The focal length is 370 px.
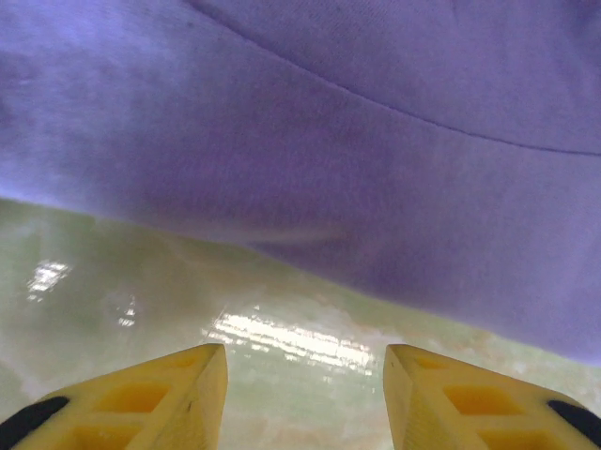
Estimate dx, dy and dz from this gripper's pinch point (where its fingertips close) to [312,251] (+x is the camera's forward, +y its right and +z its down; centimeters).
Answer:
(1.5, 0.2, -2.2)

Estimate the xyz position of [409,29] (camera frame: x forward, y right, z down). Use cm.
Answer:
(10.1, 3.0, -5.4)

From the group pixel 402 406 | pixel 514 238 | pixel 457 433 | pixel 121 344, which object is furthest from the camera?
pixel 514 238

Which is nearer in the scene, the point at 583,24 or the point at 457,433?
the point at 457,433

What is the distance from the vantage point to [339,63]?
0.099 meters

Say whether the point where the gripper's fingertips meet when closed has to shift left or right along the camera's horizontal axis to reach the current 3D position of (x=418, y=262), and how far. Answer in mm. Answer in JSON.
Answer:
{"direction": "right", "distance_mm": 37}

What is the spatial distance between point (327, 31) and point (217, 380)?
0.300 feet

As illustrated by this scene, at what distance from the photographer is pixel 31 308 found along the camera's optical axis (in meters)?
0.097

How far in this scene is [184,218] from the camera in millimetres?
98

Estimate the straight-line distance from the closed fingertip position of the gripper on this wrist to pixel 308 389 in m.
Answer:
0.038

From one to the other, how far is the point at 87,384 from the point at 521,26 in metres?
0.145

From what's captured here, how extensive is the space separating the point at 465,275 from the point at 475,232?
0.015 meters

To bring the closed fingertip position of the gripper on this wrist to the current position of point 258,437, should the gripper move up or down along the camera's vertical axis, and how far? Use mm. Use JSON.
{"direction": "down", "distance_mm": 42}

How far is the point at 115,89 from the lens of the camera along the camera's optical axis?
0.289ft

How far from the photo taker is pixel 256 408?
0.120 m

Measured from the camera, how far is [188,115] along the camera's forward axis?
93 mm

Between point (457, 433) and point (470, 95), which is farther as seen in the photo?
point (470, 95)

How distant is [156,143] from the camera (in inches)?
3.61

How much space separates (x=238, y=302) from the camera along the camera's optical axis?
110mm

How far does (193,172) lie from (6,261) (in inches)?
2.07

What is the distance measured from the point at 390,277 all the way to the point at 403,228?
0.017 m

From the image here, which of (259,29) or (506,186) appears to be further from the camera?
(506,186)

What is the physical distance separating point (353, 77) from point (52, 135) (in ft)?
0.253

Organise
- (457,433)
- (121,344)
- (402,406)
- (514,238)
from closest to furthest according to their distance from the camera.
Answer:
(457,433) < (402,406) < (121,344) < (514,238)

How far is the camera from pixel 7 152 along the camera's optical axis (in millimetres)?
85

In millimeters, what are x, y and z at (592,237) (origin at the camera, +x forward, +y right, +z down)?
(136, 108, 5)

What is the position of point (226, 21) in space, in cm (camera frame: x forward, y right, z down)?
(9.0, -1.8, -5.0)
